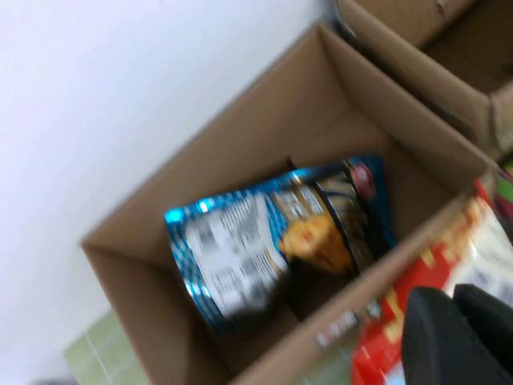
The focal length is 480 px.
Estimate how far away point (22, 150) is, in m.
0.375
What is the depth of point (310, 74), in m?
0.493
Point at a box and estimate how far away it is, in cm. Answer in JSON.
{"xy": [323, 104], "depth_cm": 54.4}
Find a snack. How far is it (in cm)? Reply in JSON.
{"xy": [323, 216], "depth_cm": 46.9}
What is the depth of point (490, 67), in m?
0.524
